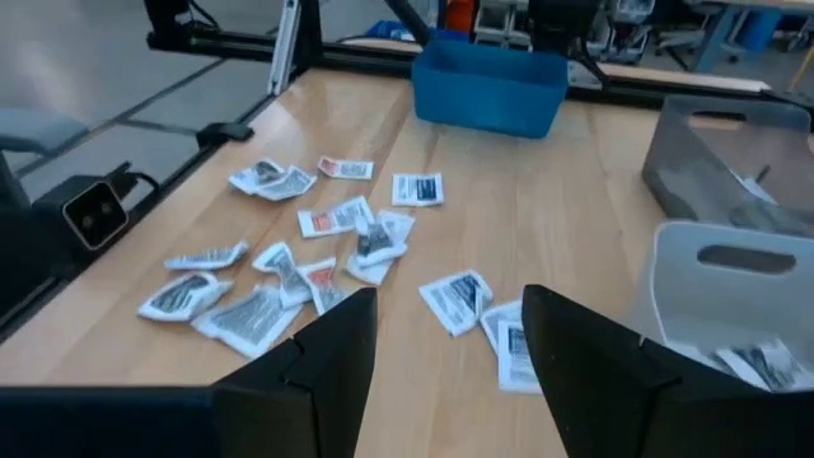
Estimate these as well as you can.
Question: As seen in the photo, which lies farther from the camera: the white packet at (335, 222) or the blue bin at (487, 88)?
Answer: the blue bin

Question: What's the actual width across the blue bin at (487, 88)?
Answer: 6.9 in

